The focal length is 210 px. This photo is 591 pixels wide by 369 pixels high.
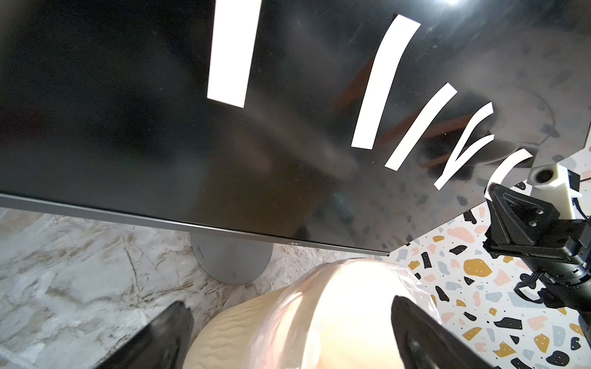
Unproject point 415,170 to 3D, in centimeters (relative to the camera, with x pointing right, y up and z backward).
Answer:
(14.9, 2.4, -25.0)

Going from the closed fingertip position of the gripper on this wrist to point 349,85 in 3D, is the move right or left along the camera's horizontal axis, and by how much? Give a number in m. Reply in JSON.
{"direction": "right", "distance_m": 0.040}

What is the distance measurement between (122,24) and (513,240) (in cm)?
44.0

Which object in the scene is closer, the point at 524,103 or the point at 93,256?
the point at 524,103

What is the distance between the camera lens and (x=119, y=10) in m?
0.093

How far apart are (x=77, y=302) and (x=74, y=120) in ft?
0.949

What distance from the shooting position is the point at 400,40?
0.430ft

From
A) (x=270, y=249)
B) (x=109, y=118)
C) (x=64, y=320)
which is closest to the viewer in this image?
(x=109, y=118)

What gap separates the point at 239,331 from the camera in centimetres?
24.2

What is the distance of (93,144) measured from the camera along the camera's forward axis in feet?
0.445

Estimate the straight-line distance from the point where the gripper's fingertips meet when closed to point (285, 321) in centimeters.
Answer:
9.2

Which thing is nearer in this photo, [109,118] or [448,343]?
[448,343]

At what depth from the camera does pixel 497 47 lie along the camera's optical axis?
151mm

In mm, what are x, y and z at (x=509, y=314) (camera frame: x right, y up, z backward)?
(599, -317, -567)

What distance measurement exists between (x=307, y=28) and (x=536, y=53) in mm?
194

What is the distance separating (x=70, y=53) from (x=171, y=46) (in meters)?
0.046

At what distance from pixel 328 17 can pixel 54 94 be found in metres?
0.152

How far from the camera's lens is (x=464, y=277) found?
25.53 inches

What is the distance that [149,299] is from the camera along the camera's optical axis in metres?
0.329

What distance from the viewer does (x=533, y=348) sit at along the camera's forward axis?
530 millimetres

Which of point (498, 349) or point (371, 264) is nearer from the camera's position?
point (371, 264)

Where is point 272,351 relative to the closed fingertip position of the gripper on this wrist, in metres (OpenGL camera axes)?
(-0.015, -0.063, -0.062)

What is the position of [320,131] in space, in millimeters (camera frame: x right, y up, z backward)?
(23, 47, -171)

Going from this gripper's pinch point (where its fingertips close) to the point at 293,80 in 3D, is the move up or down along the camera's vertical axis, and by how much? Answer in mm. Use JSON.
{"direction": "up", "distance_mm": 118}

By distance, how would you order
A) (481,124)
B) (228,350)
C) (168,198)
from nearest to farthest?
1. (168,198)
2. (481,124)
3. (228,350)

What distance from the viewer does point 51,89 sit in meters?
0.109

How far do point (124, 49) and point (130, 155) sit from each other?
69 mm
